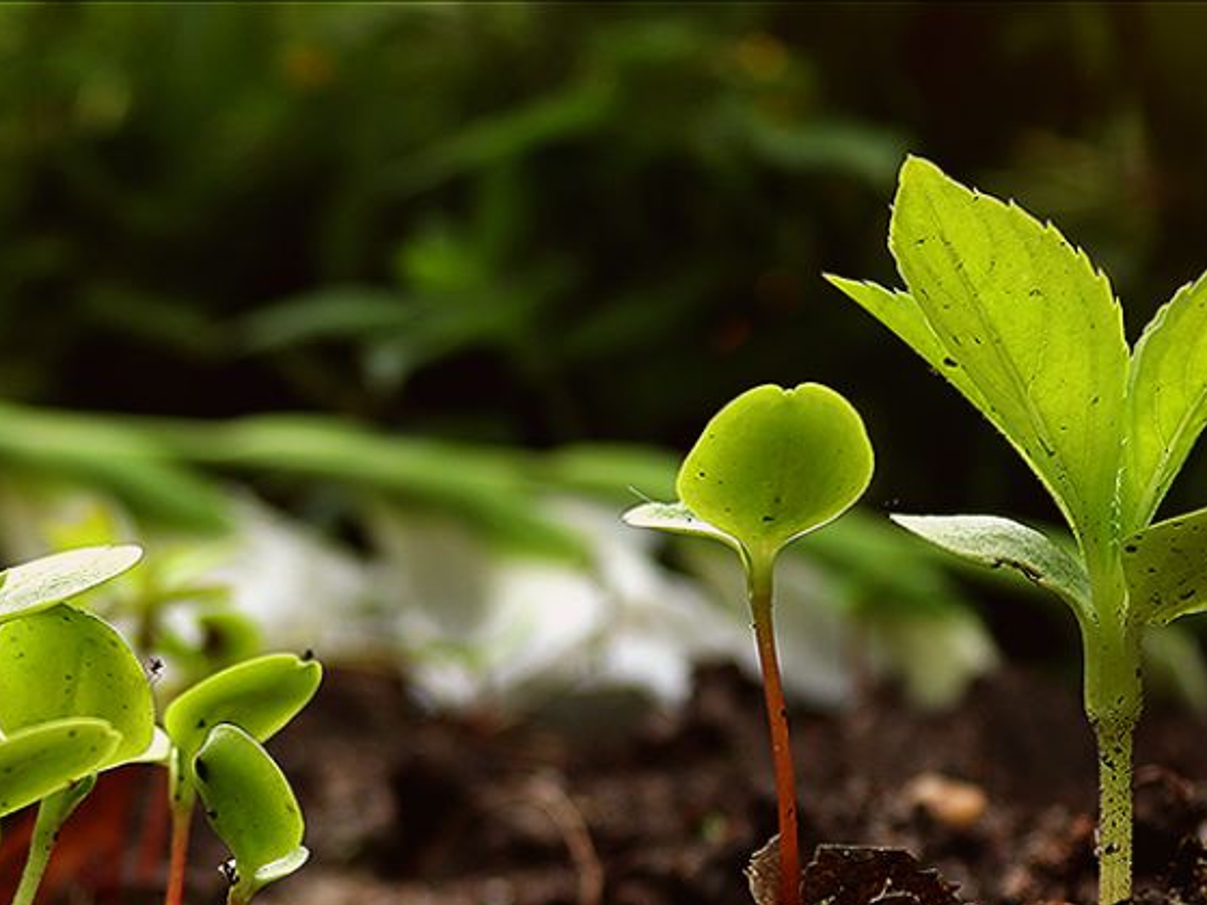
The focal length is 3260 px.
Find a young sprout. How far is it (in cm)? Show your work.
Location: (1110, 443)
Edge pixels: (916, 158), (1130, 878)
Size in the image = √((1130 − 916)² + (878 − 158)²) = 751 px
True size ≈ 5.2 cm
Depth = focal length × true size ÷ size in the image = 3260 × 5.2 ÷ 751 = 22.6 cm
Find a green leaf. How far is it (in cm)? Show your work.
Location: (1020, 335)
Edge pixels: (916, 158), (1115, 534)
Size in the image = √((1115 − 916)² + (534 − 158)²) = 425 px
True size ≈ 2.9 cm
Depth = focal length × true size ÷ size in the image = 3260 × 2.9 ÷ 425 = 22.2 cm
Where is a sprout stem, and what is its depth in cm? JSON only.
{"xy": [778, 733], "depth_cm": 23.4}
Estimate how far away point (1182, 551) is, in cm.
22.7
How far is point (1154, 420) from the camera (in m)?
0.227
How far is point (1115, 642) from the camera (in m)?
0.231
